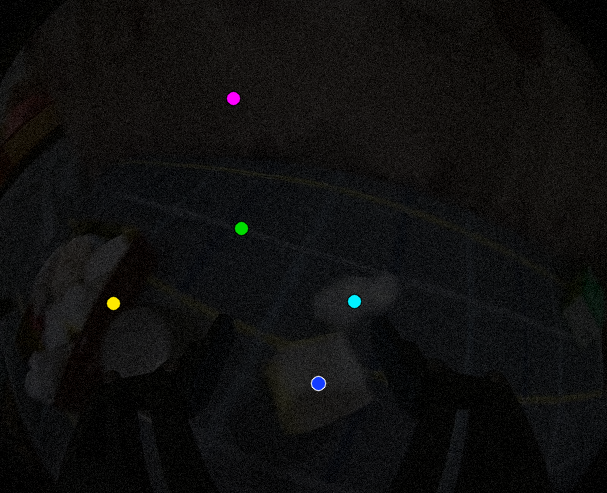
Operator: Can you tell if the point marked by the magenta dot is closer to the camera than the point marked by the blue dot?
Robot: no
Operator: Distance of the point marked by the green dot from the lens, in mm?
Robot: 280 millimetres
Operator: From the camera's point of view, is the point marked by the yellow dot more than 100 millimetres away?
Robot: yes
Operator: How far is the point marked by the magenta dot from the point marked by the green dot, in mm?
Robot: 215 millimetres
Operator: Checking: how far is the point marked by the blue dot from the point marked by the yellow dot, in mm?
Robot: 213 millimetres
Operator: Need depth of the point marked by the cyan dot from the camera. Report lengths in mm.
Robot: 189 millimetres
